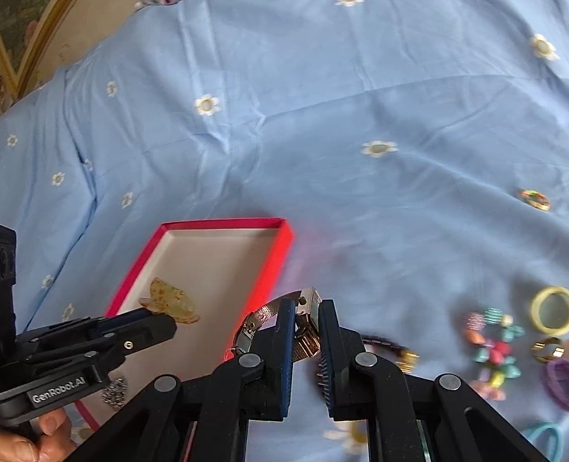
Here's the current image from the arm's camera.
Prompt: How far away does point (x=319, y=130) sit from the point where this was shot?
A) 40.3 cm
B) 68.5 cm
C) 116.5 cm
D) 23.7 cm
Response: A

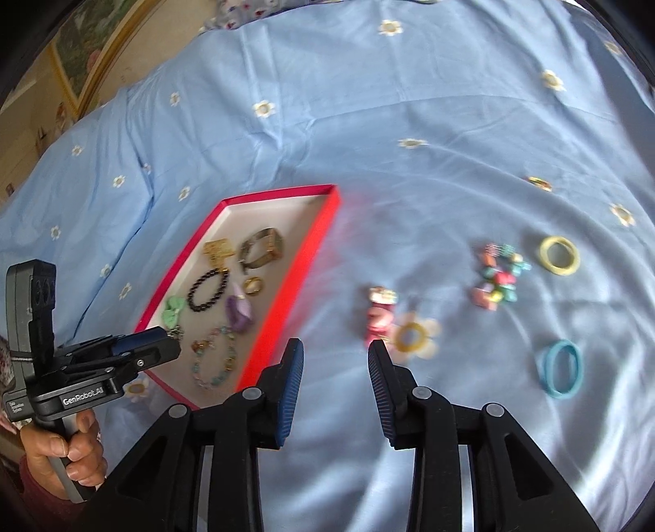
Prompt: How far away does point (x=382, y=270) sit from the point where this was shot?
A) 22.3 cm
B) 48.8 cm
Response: A

